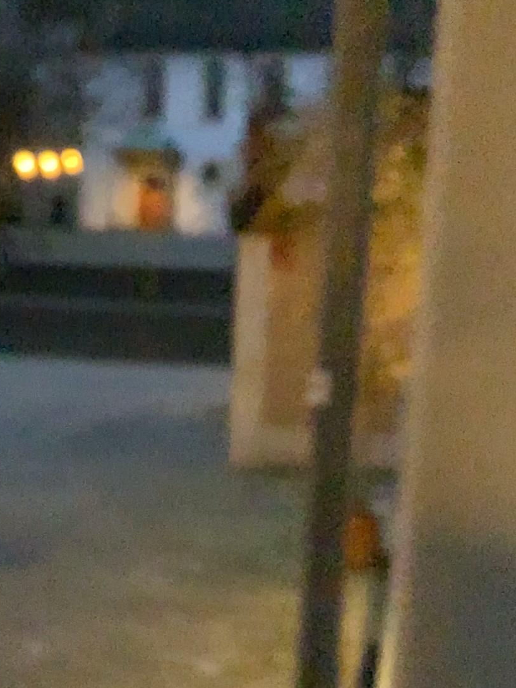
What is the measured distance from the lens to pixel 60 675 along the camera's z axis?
3.85 m

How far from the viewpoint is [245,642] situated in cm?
423

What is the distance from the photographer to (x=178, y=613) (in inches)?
182

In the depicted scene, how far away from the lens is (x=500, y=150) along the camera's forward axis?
0.70 metres

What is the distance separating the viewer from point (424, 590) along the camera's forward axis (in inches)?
30.0

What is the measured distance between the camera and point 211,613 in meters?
4.63

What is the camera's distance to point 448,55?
0.73 meters

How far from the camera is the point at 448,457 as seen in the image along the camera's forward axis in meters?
0.74

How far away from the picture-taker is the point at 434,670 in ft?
2.46
